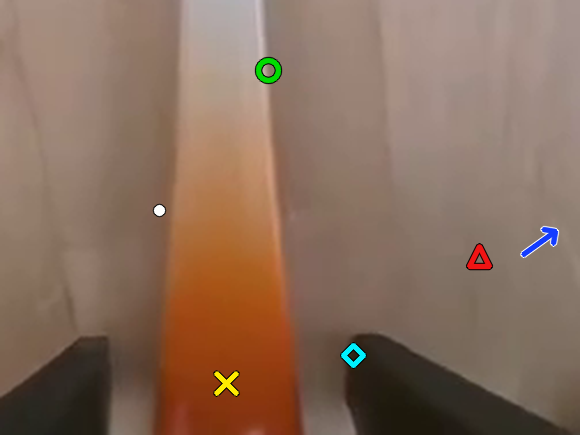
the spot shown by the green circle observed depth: 88 millimetres
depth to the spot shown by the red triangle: 99 millimetres
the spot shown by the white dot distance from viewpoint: 89 millimetres
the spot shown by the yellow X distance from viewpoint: 91 millimetres
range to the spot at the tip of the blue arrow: 100 millimetres
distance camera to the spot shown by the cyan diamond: 98 millimetres
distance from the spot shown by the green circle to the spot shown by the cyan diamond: 38 millimetres
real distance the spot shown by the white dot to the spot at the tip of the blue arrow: 49 millimetres
